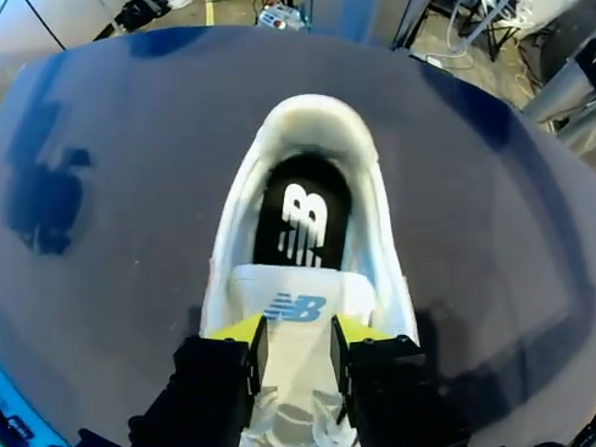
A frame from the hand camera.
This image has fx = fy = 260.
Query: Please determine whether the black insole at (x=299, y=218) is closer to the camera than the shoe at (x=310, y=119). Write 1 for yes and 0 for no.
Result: 0
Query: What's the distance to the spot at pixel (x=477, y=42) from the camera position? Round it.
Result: 129 centimeters
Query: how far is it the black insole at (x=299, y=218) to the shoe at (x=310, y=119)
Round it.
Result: 8 centimeters
